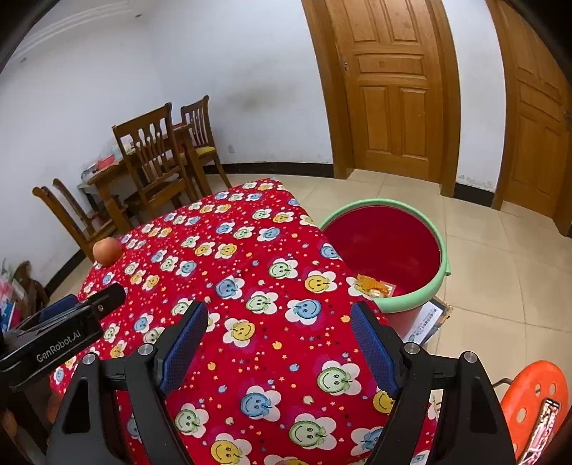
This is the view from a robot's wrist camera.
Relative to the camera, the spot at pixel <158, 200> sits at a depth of 121cm.
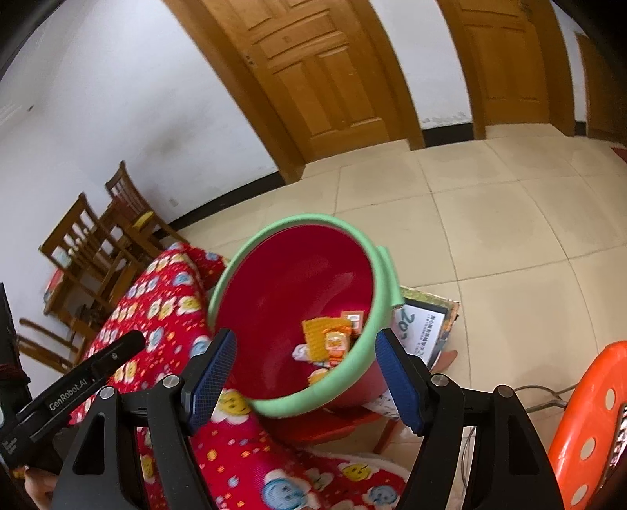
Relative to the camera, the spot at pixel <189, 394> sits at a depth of 7cm.
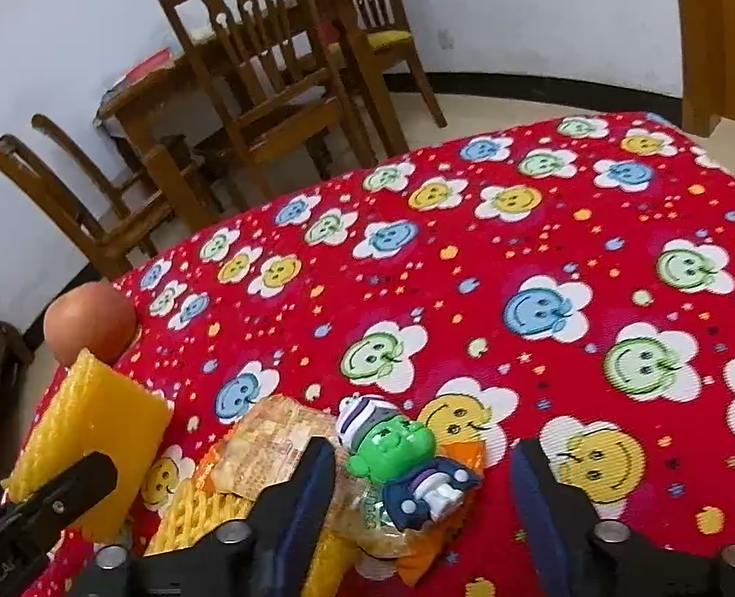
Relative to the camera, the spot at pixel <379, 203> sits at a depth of 28cm.
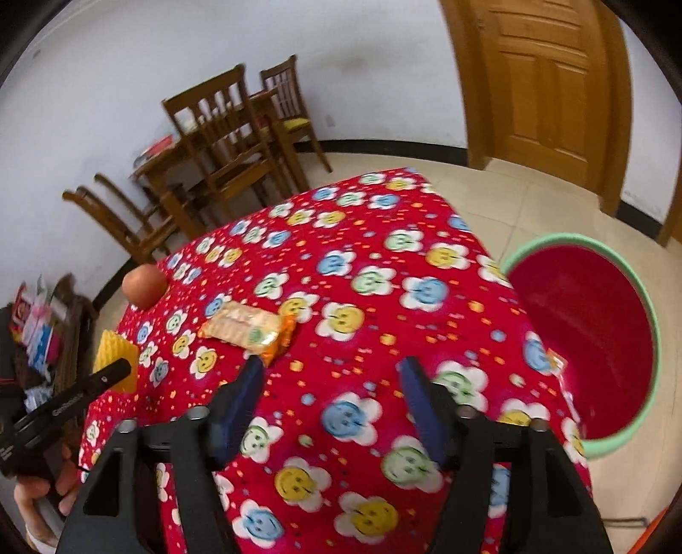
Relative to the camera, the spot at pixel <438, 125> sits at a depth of 129cm.
